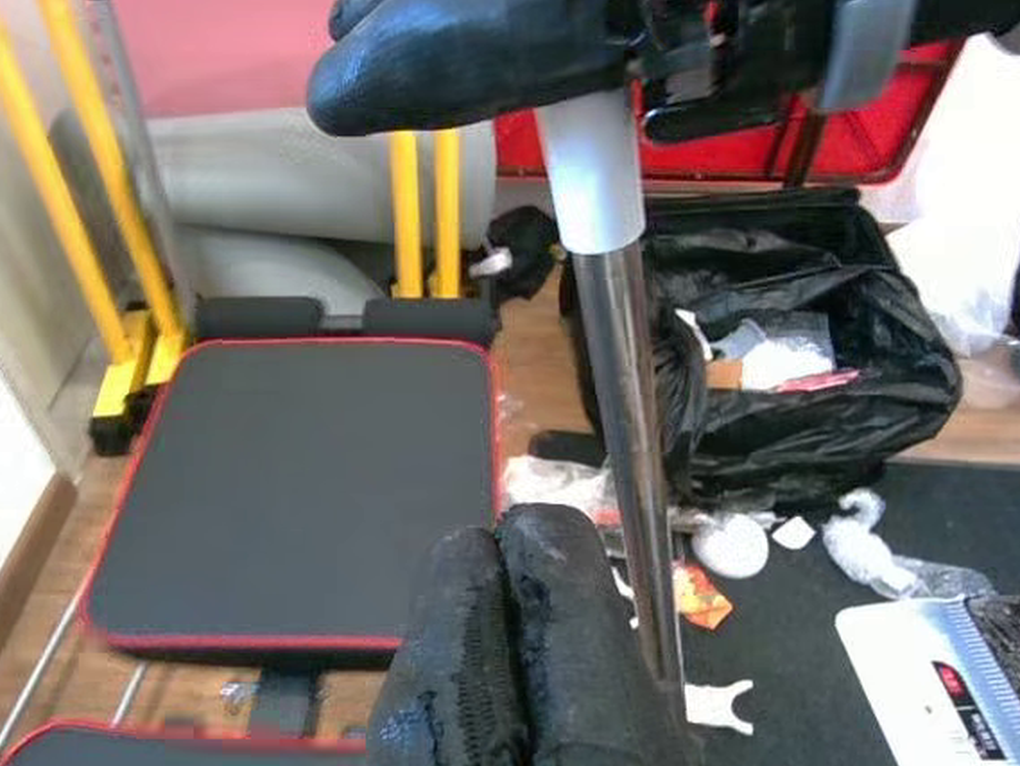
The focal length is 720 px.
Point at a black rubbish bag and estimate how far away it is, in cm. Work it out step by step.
Pixel: (728, 261)
Endpoints: (789, 192), (820, 504)
Size in the image = √((820 − 789)² + (504 − 192)²) = 314 px
Physical size ≈ 45.9 cm
Depth = focal length × physical size / size in the image = 720 × 45.9 / 314 = 105.2 cm
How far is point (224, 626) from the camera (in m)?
0.422
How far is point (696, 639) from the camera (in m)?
0.878
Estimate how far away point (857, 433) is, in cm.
94.7
